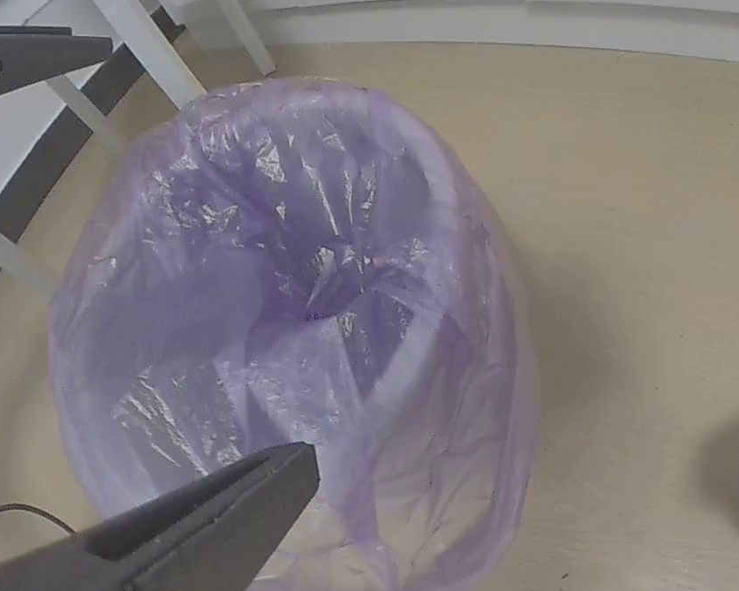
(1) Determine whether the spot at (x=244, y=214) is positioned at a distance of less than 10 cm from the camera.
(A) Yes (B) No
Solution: (B)
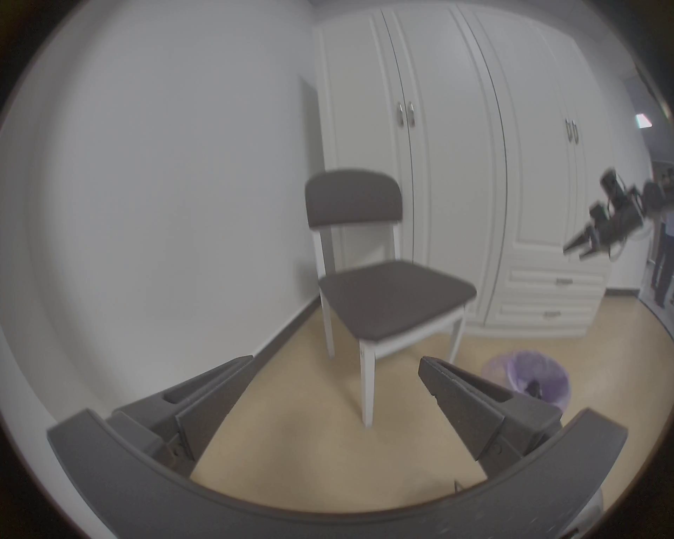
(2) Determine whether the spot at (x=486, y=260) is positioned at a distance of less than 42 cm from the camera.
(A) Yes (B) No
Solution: (B)
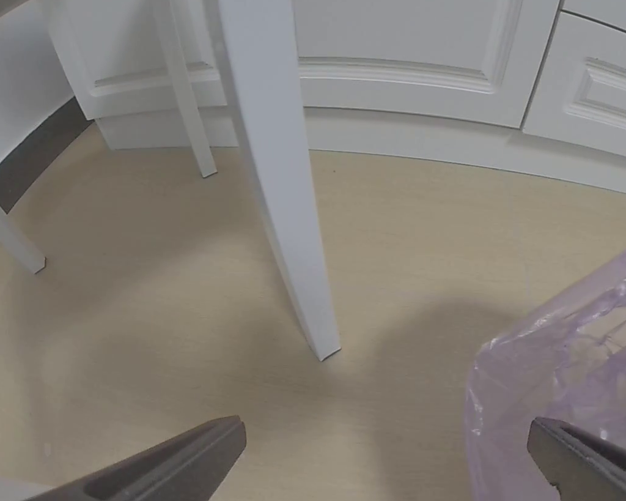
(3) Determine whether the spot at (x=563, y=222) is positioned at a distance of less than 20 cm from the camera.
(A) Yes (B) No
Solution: (B)
